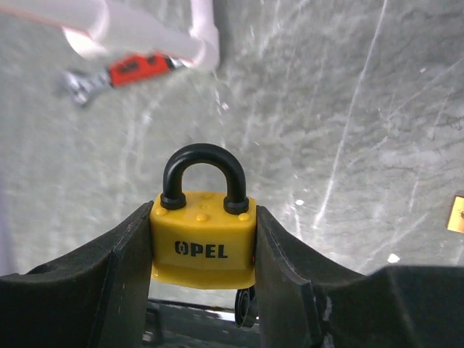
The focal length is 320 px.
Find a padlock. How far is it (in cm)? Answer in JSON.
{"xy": [201, 221], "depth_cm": 12.4}
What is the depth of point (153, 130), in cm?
43.4
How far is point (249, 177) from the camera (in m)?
0.376
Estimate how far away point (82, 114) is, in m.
0.496
